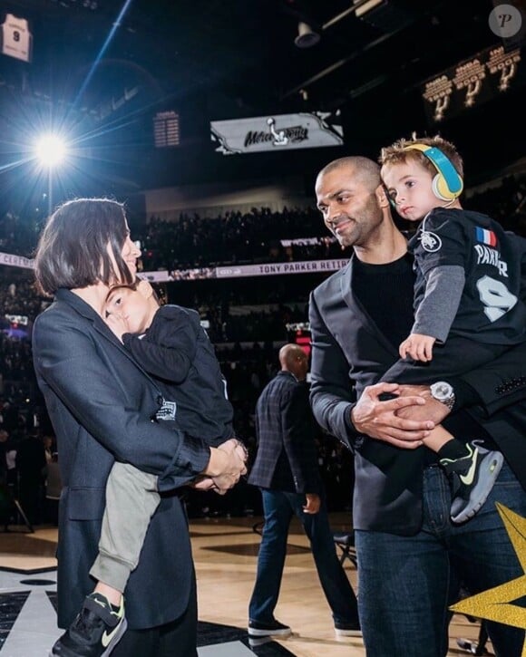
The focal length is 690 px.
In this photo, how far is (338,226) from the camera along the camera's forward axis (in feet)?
6.76

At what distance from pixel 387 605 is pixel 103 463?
811 millimetres

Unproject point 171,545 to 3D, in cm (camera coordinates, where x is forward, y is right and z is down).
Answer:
(171, -23, 54)

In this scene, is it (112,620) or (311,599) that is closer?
(112,620)

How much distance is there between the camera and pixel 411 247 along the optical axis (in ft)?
6.59

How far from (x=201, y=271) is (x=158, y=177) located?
16.5 ft

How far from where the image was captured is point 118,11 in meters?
13.3

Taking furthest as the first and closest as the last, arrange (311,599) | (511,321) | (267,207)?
1. (267,207)
2. (311,599)
3. (511,321)

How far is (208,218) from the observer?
21.0 metres

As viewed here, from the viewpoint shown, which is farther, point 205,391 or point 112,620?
point 205,391

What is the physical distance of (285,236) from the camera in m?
19.8

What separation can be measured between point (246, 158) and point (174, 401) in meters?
19.6

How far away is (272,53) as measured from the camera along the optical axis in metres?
14.8

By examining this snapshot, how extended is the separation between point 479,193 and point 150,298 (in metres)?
16.1

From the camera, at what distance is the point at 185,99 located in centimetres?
1916

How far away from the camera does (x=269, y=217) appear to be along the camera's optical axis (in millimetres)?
20250

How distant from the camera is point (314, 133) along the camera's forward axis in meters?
17.8

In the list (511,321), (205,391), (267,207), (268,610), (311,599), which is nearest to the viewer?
(511,321)

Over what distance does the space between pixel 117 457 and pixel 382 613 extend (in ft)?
2.62

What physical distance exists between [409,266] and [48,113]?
54.2 ft

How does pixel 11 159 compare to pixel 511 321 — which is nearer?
pixel 511 321

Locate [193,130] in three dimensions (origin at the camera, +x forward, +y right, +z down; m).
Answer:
(19.62, -1.97, -5.61)

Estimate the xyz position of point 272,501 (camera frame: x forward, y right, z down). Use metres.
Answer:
(4.61, 0.06, 1.15)
